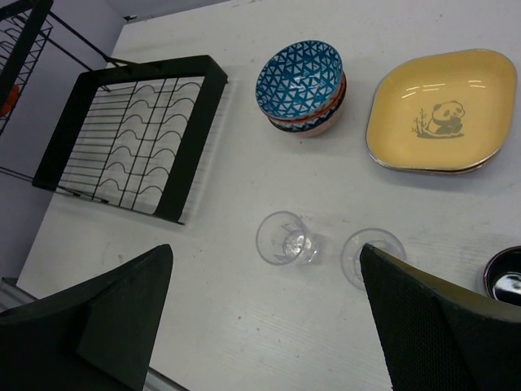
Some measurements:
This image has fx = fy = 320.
Which way, and how far, should the hand shift sideways to be centered on the tan plate located at <440, 118>?
[a] left: 20.8cm [b] right: 20.8cm
Answer:
b
what depth is the tan plate located at <440, 118> at
[a] 60.2cm [b] 37.7cm
Answer:
b
